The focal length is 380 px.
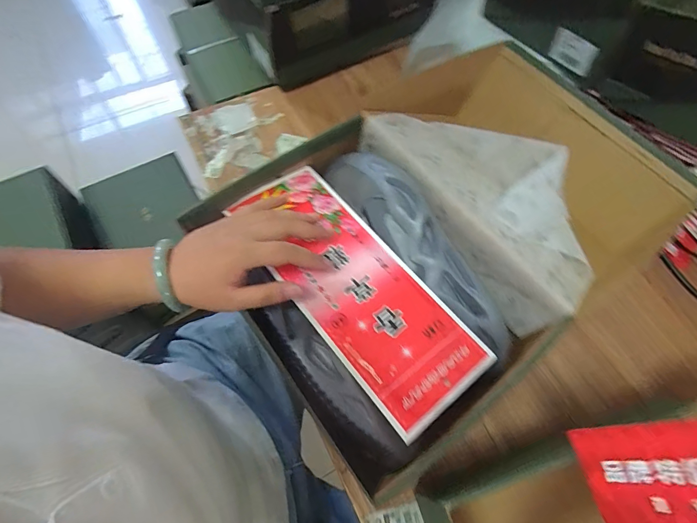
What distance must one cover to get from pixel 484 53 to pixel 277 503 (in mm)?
618

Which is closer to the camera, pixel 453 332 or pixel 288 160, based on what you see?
pixel 453 332

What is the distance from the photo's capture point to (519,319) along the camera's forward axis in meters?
0.39

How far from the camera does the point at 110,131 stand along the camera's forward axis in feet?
7.10

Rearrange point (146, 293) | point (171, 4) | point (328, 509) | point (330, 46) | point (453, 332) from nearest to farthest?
point (146, 293)
point (453, 332)
point (328, 509)
point (330, 46)
point (171, 4)

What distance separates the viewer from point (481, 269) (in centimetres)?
43.0

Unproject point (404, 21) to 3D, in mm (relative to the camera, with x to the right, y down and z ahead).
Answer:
(99, -420, 662)

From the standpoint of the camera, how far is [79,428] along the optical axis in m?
0.21

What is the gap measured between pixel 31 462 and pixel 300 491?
336mm

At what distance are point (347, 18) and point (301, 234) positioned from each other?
1.396 ft

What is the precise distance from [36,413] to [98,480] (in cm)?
4.8

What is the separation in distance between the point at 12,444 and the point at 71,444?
2.5 cm

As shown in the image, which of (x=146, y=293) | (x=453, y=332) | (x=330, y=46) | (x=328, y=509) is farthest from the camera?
(x=330, y=46)

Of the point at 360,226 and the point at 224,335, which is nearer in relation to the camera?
the point at 360,226

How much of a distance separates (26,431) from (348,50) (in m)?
0.66

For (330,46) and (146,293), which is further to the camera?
(330,46)

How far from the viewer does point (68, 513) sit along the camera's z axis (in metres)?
0.18

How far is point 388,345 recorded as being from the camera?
34.4cm

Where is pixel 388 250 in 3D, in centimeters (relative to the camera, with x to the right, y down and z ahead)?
(4.3, -1.2, 40.4)

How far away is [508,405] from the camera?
45.3cm

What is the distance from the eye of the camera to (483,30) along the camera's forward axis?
71.4 cm

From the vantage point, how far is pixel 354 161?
0.46m

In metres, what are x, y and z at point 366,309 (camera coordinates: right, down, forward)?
(0.018, 0.046, 0.362)
